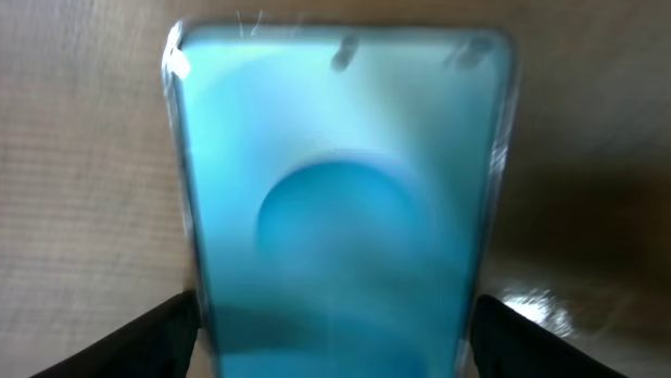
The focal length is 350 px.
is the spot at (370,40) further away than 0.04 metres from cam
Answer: yep
